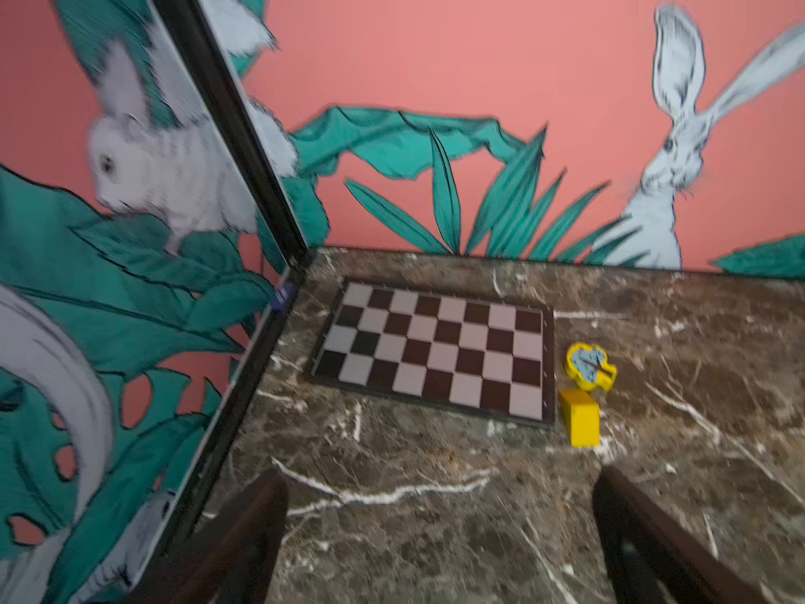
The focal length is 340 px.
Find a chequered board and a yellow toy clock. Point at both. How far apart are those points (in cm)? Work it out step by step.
Chequered board: at (432, 350), depth ≈ 40.1 cm
Yellow toy clock: at (589, 365), depth ≈ 40.0 cm
Gap across the image ≈ 18.7 cm
Depth gap = 40.1 - 40.0 = 0.1 cm
Straight-line distance = √(gap across the image² + depth gap²) = √(18.7² + 0.1²) = 18.7 cm
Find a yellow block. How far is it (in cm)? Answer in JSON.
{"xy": [583, 424], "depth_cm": 35.7}
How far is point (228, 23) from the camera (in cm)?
35.6
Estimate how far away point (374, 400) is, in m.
0.396
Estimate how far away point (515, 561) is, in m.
0.304
